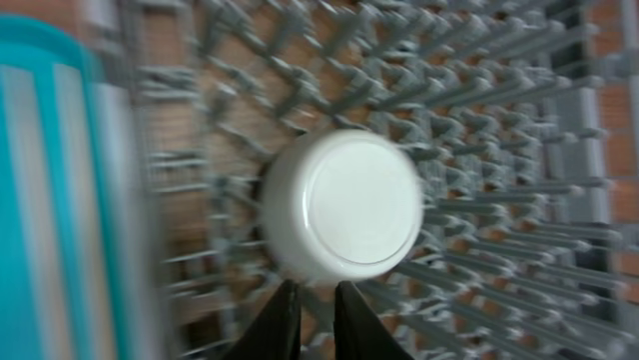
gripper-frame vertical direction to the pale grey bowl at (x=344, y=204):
Down
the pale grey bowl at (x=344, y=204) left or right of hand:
Right
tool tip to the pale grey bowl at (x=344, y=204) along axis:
10.6cm
